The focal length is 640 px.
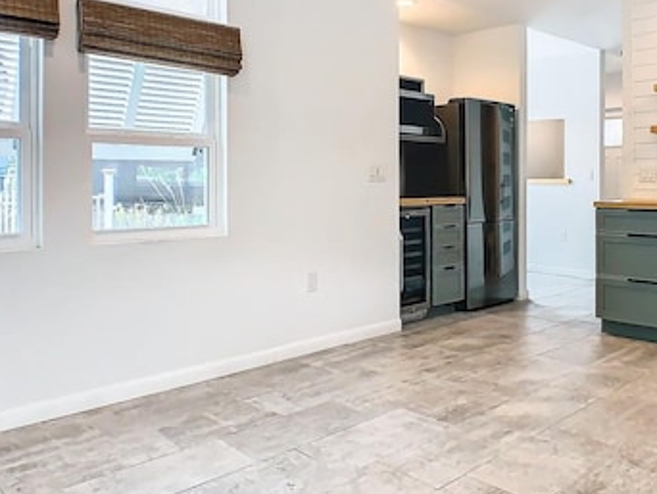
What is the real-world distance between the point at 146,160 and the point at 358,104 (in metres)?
1.50

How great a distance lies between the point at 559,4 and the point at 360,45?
1.93m

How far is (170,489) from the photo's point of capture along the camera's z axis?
234 centimetres

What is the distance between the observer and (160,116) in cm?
338

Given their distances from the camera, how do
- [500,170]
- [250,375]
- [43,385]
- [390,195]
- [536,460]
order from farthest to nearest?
[500,170] > [390,195] > [250,375] > [43,385] > [536,460]

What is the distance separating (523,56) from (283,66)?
278cm

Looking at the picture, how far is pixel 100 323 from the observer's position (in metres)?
3.18

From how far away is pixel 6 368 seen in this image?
291 cm

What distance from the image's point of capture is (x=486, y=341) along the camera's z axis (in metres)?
4.28

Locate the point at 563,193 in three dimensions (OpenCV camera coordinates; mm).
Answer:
(2666, -612, 7026)

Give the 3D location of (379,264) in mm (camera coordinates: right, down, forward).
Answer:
(365, 112, 4474)

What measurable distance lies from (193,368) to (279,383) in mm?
469

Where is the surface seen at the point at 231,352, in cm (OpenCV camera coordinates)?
(-53, 58, 369)

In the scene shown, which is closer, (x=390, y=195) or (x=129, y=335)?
(x=129, y=335)

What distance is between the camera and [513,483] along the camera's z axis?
88.8 inches

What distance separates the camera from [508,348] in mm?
4058

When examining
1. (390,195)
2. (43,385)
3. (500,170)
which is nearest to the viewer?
(43,385)

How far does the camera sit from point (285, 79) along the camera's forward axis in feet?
12.5

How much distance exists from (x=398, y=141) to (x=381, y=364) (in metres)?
1.67

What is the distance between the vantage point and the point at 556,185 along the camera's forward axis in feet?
23.2

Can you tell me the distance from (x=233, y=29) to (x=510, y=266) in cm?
327

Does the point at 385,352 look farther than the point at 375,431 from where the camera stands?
Yes

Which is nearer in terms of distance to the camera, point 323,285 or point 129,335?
point 129,335
